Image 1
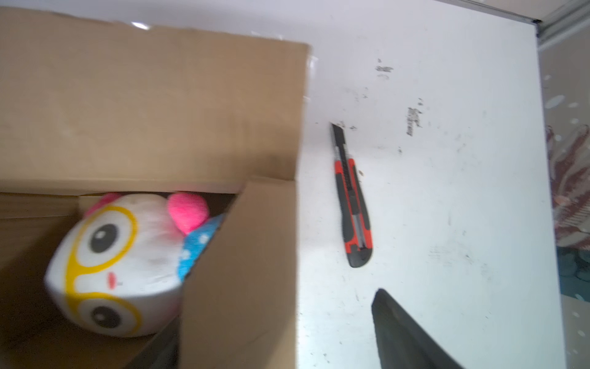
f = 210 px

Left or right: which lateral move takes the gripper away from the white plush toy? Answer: Right
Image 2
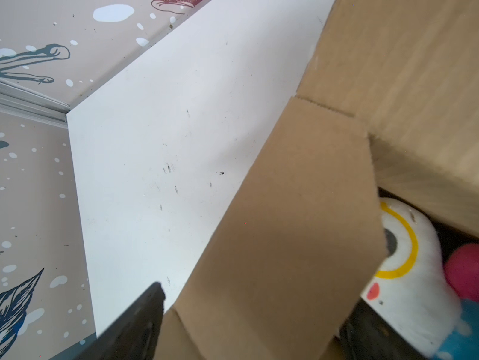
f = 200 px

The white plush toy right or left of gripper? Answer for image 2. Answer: Right
